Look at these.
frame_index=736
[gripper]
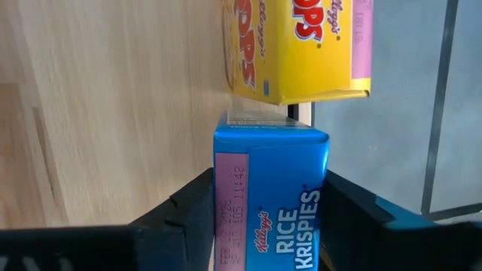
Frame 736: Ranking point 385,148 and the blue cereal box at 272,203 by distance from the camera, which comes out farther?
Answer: point 385,148
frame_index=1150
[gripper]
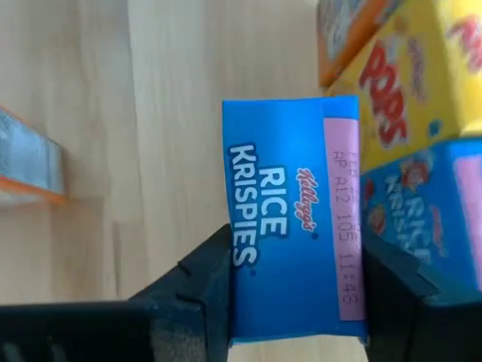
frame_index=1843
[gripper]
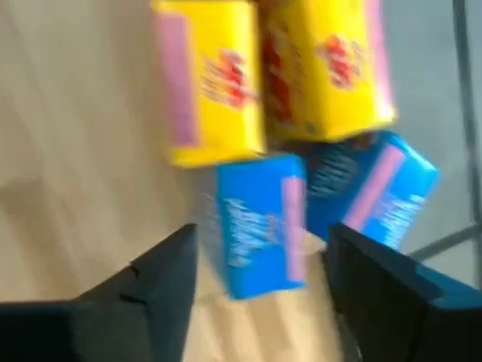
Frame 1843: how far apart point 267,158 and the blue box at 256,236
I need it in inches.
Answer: approximately 1.5 in
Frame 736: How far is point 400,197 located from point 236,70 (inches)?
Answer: approximately 65.5 in
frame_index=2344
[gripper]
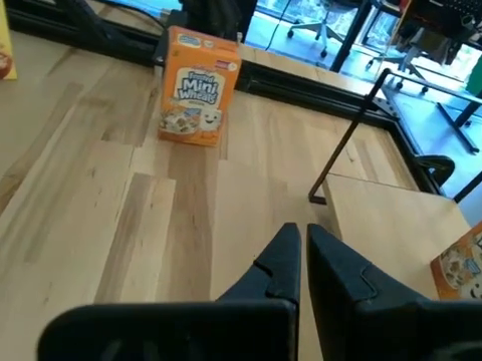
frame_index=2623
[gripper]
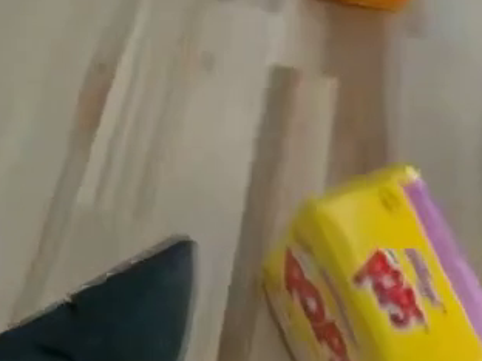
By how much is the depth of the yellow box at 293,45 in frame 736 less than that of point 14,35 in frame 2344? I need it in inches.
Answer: 15.0 in
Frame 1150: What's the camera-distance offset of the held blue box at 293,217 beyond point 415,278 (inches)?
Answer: approximately 0.8 in
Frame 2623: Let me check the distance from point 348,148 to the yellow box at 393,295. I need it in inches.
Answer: approximately 6.5 in
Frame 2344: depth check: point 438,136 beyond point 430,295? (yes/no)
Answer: yes
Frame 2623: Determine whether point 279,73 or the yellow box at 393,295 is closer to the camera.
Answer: the yellow box at 393,295
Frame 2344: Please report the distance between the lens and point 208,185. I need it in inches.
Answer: approximately 14.7 in
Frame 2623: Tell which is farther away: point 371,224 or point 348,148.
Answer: point 348,148
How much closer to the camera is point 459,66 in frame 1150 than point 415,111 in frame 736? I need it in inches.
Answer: 48.8 in
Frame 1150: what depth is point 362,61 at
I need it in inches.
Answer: approximately 7.4 in
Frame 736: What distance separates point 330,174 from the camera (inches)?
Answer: approximately 3.7 in
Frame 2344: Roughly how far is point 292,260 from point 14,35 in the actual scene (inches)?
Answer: approximately 21.5 in
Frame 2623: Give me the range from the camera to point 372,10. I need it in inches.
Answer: approximately 13.3 in
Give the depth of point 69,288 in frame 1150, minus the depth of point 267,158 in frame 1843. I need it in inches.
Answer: 3.6 in
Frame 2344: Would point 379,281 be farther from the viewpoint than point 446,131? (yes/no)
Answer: no
